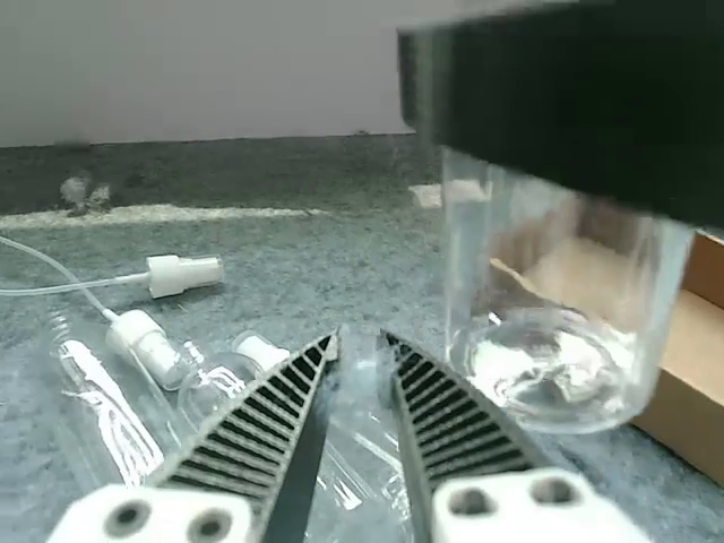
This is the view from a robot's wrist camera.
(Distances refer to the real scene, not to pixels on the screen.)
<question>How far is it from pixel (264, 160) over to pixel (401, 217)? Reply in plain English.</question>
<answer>The straight-line distance between pixel (264, 160) and pixel (401, 217) is 133 mm.</answer>
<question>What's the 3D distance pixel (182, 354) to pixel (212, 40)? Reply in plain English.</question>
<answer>The vector from pixel (182, 354) to pixel (212, 40) has a length of 262 mm.</answer>
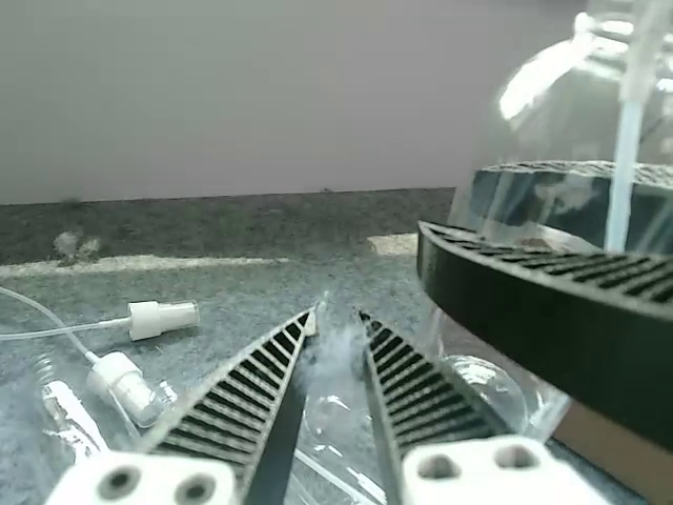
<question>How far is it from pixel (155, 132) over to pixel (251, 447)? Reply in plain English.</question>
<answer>The straight-line distance between pixel (155, 132) and pixel (251, 447) is 392 mm.</answer>
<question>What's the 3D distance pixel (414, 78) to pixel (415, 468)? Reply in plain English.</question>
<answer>The vector from pixel (414, 78) to pixel (415, 468) has a length of 464 mm.</answer>
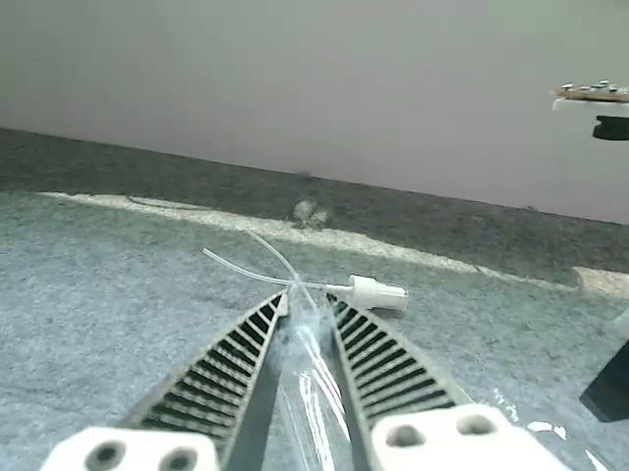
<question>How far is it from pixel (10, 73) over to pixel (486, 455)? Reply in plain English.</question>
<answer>The straight-line distance between pixel (10, 73) and pixel (486, 455) is 533 mm.</answer>
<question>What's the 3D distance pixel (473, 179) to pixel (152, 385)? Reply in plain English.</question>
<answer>The vector from pixel (473, 179) to pixel (152, 385) has a length of 363 mm.</answer>
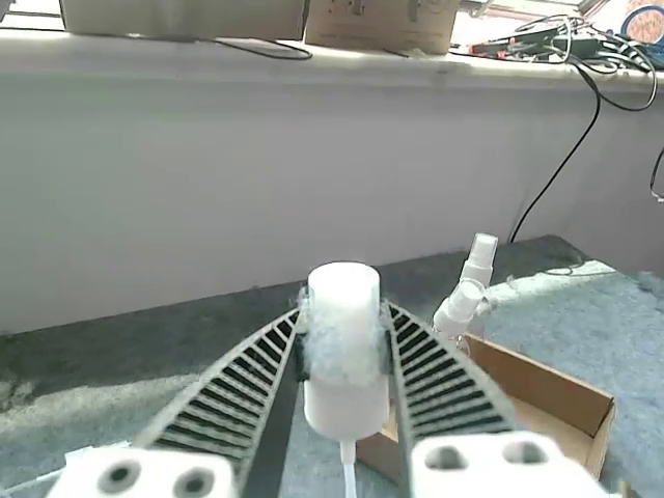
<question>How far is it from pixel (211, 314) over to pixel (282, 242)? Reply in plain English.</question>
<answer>The straight-line distance between pixel (211, 314) and pixel (282, 242) is 112 mm.</answer>
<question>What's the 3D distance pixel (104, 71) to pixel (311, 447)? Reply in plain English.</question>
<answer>The vector from pixel (104, 71) to pixel (311, 447) has a length of 321 mm.</answer>
